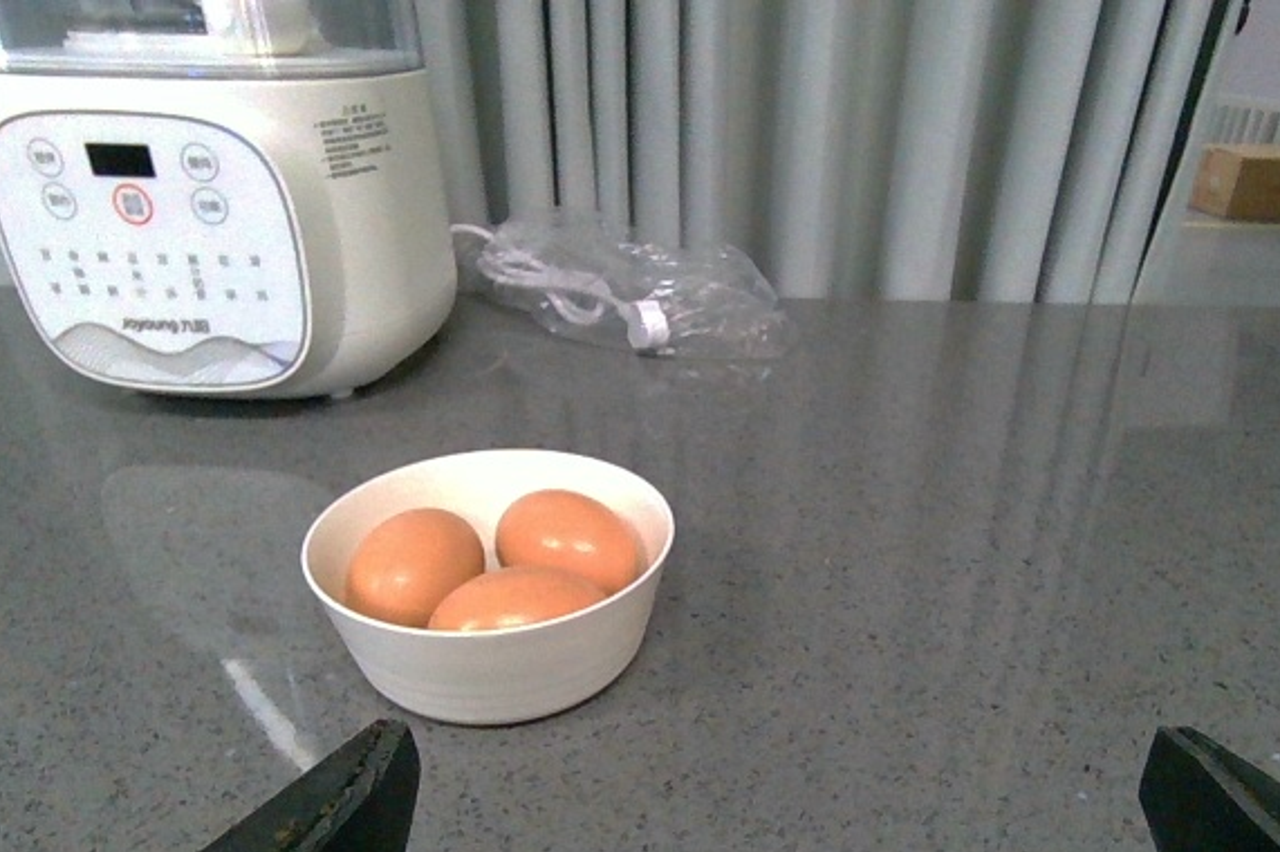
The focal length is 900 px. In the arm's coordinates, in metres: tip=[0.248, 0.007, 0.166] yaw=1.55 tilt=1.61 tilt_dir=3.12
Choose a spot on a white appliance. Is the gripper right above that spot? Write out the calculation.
White appliance: pixel (214, 169)
Where the gripper would land: below the image
Error right in the image: about -0.229 m
Error up in the image: about 0.361 m
Image right, in the arm's axes = (cos(yaw), sin(yaw)) = (cos(1.55), sin(1.55)) = (0.021, 1.000)
Image up, in the arm's axes = (-sin(yaw), cos(yaw)) = (-1.000, 0.021)
Move = error right * image right + error up * image up = -0.229 * (0.021, 1.000) + 0.361 * (-1.000, 0.021) = (-0.366, -0.221) m
Target = tip + move = (0.248, 0.007) + (-0.366, -0.221) = (-0.118, -0.214) m
Length of the move = sqrt((-0.366)^2 + (-0.221)^2) = 0.428 m
Lined up (within 0.02 m)? 0.428 >= 0.02, so no
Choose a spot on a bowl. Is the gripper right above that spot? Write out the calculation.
Bowl: pixel (514, 673)
Where the gripper would land: below the image
Error right in the image: about -0.061 m
Error up in the image: about 0.133 m
Image right, in the arm's axes = (cos(yaw), sin(yaw)) = (cos(1.55), sin(1.55)) = (0.021, 1.000)
Image up, in the arm's axes = (-sin(yaw), cos(yaw)) = (-1.000, 0.021)
Move = error right * image right + error up * image up = -0.061 * (0.021, 1.000) + 0.133 * (-1.000, 0.021) = (-0.134, -0.058) m
Target = tip + move = (0.248, 0.007) + (-0.134, -0.058) = (0.114, -0.051) m
Length of the move = sqrt((-0.134)^2 + (-0.058)^2) = 0.146 m
Lined up (within 0.02 m)? 0.146 >= 0.02, so no
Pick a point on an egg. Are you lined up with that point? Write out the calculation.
Egg: pixel (552, 528)
Where the gripper would land: below the image
Error right in the image: about -0.058 m
Error up in the image: about 0.196 m
Image right, in the arm's axes = (cos(yaw), sin(yaw)) = (cos(1.55), sin(1.55)) = (0.021, 1.000)
Image up, in the arm's axes = (-sin(yaw), cos(yaw)) = (-1.000, 0.021)
Move = error right * image right + error up * image up = -0.058 * (0.021, 1.000) + 0.196 * (-1.000, 0.021) = (-0.197, -0.054) m
Target = tip + move = (0.248, 0.007) + (-0.197, -0.054) = (0.051, -0.047) m
Length of the move = sqrt((-0.197)^2 + (-0.054)^2) = 0.204 m
Lined up (within 0.02 m)? 0.204 >= 0.02, so no
